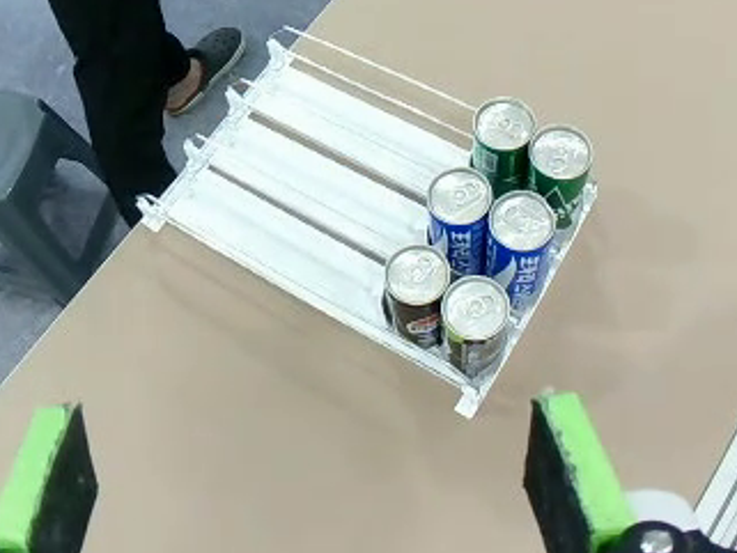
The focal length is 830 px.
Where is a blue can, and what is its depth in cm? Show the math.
Pixel: (520, 232)
Edges: (487, 250), (551, 255)
Span in the image = √((551 − 487)² + (255 − 250)²) = 64 px
Real span ≈ 5.0 cm
Depth = focal length × real span ÷ span in the image = 830 × 5.0 ÷ 64 = 64.8 cm
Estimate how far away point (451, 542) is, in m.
0.632
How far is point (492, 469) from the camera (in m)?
0.659
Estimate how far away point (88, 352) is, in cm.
76.7
